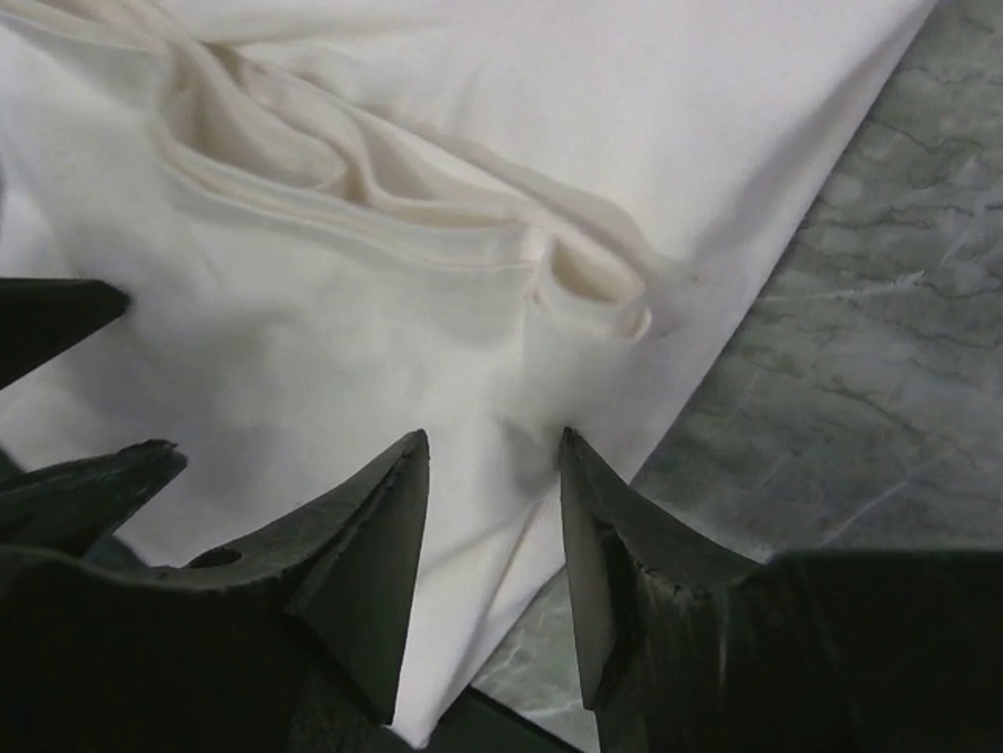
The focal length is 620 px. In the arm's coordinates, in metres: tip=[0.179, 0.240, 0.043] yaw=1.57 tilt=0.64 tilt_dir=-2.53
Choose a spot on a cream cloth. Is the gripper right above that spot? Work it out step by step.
Cream cloth: pixel (486, 223)
Spot straight below the gripper: (523, 418)
Offset right in the picture ~ -0.009 m
Offset up in the picture ~ 0.051 m
Picture right, in the arm's axes = (cos(yaw), sin(yaw)) = (cos(1.57), sin(1.57)) = (0.001, 1.000)
Picture up, in the arm's axes = (-sin(yaw), cos(yaw)) = (-1.000, 0.001)
Move = offset right * picture right + offset up * picture up = -0.009 * (0.001, 1.000) + 0.051 * (-1.000, 0.001) = (-0.051, -0.009) m
New position = tip + move = (0.179, 0.240) + (-0.051, -0.009) = (0.128, 0.231) m
Distance to move = sqrt((-0.051)**2 + (-0.009)**2) = 0.052 m
Lined up (within 0.02 m)? 0.052 >= 0.02, so no
